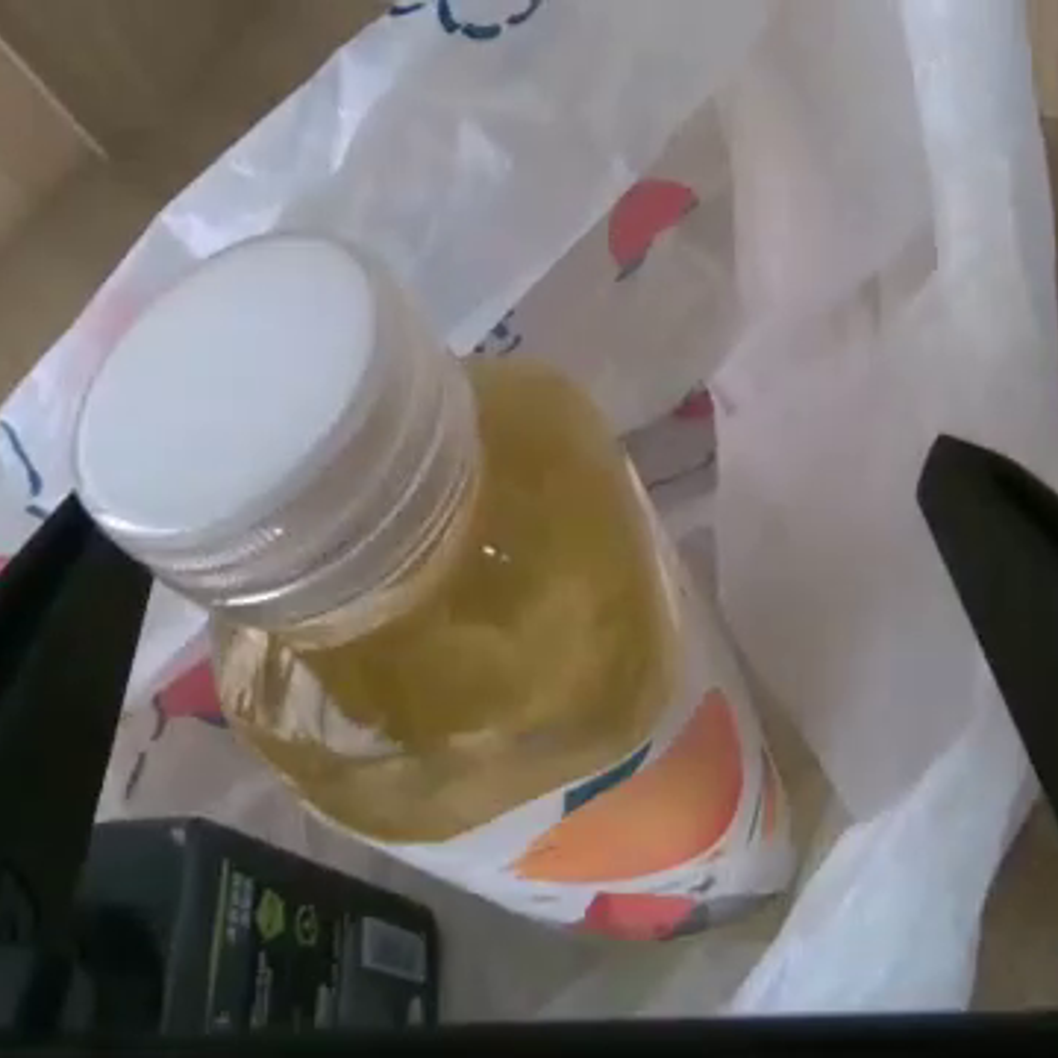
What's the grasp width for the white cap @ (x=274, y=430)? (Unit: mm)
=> My estimate is 38 millimeters.
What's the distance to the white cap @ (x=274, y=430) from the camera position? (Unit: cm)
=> 9.4 centimeters or so.
